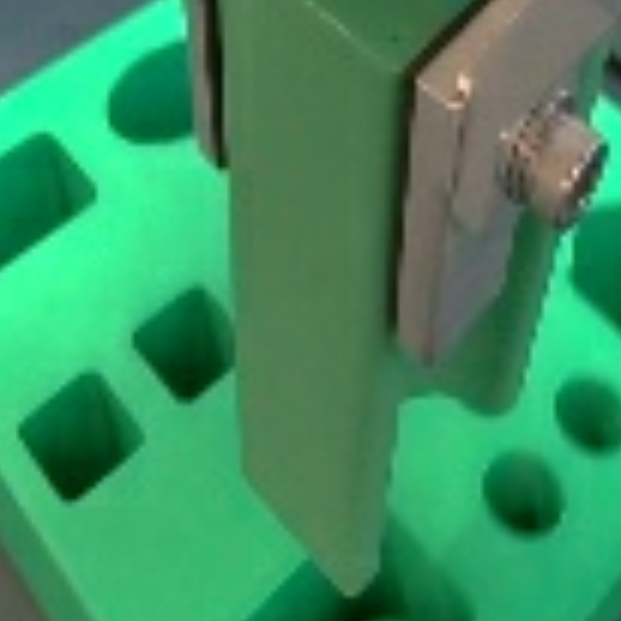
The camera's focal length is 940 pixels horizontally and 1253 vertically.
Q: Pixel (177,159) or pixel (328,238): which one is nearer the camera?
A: pixel (328,238)
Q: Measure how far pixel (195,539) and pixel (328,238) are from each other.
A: 123 millimeters
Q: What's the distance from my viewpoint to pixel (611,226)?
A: 324 millimeters
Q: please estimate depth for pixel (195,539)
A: 241 millimeters
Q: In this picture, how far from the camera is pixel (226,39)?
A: 132 millimeters
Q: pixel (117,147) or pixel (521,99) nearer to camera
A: pixel (521,99)
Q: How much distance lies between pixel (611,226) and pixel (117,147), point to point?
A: 168 millimeters
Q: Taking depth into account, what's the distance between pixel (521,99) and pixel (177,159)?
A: 218 millimeters
